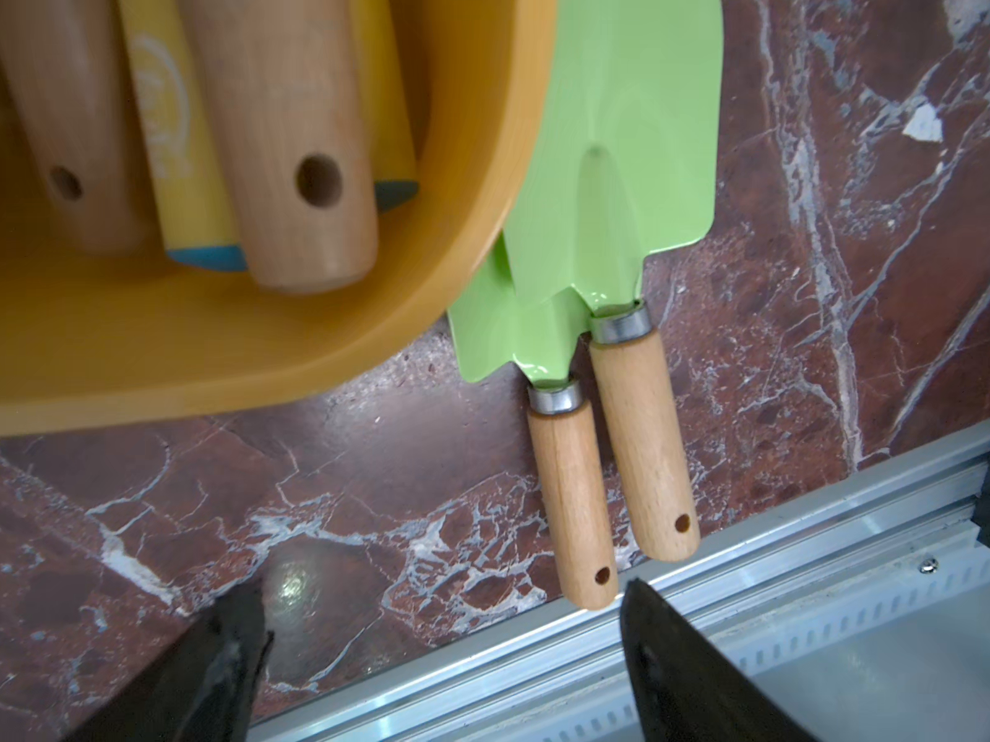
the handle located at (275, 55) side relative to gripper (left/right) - left
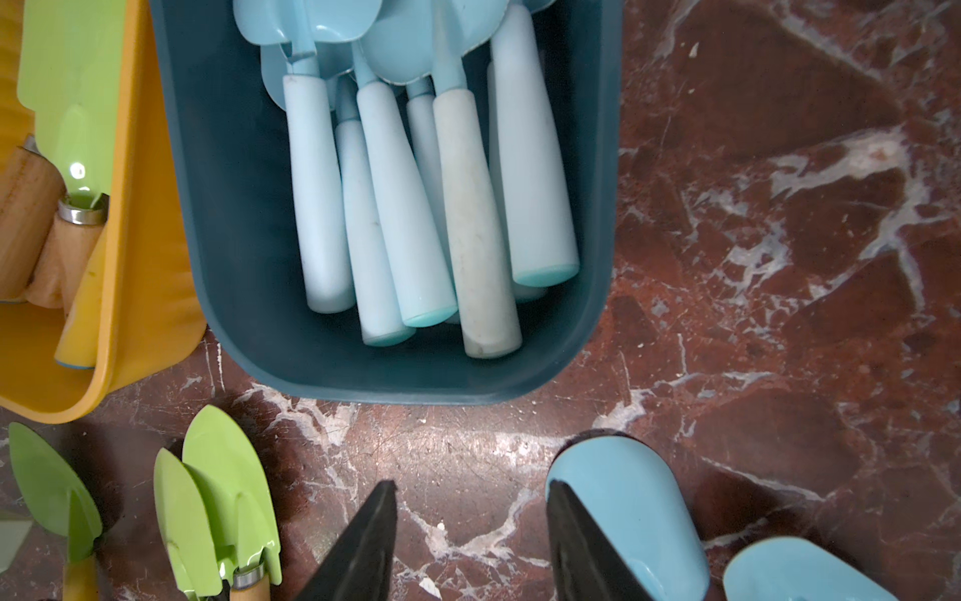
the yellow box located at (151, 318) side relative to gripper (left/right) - left
